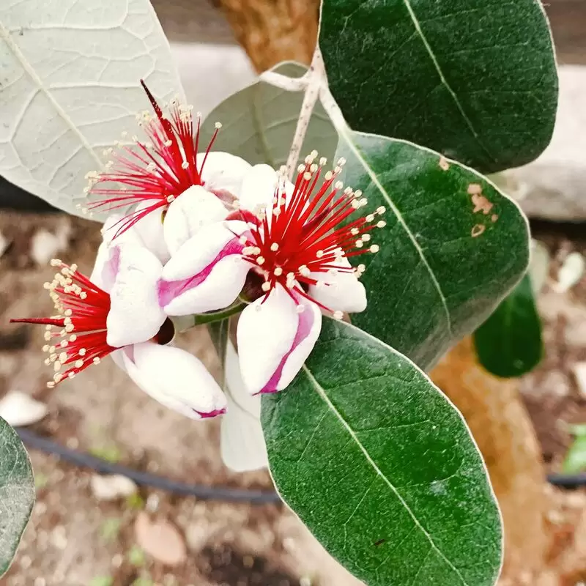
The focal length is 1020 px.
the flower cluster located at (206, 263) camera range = 6.8 in.
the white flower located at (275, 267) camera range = 7.1 in.
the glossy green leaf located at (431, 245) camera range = 7.8 in.
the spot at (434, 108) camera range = 7.8 in.
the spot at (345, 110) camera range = 7.9 in.
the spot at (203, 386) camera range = 7.0 in.
